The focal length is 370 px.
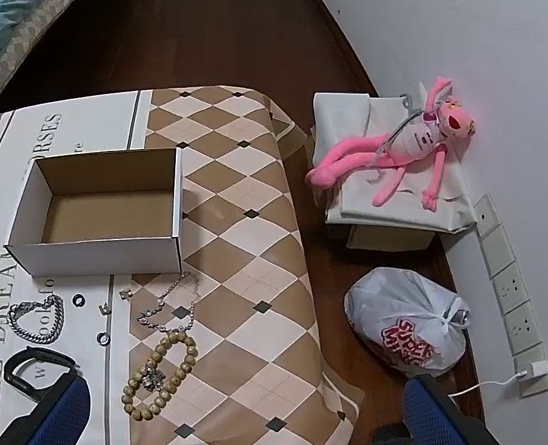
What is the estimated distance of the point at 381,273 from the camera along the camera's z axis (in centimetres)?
82.5

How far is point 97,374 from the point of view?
0.308 metres

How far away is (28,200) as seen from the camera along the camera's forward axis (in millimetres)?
345

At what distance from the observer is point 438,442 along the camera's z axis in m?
0.079

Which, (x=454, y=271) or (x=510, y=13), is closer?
(x=510, y=13)

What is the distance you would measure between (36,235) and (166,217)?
156 millimetres

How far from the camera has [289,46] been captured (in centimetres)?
155.3

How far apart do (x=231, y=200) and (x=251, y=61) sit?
116.7 cm

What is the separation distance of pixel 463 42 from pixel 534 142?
0.334 m

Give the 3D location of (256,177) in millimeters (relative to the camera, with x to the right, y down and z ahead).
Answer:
(-22, -57, 473)

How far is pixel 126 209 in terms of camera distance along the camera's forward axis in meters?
0.418

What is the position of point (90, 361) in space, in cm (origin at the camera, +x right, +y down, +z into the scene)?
(-17.8, 13.2, 31.4)

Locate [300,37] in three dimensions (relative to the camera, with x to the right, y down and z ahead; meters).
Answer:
(0.137, -0.887, 1.629)

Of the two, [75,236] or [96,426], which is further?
[75,236]

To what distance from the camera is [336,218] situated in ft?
2.588

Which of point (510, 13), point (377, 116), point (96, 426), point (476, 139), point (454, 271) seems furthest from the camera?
point (377, 116)

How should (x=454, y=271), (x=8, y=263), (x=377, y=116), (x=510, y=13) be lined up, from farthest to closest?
(x=377, y=116) → (x=454, y=271) → (x=510, y=13) → (x=8, y=263)

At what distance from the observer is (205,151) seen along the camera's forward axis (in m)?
0.491

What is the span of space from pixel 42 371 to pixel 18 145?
0.350 m

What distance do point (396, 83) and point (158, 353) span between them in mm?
1117

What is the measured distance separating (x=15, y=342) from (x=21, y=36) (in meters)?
0.792

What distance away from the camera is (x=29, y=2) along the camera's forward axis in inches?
26.70

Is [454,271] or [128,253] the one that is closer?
[128,253]
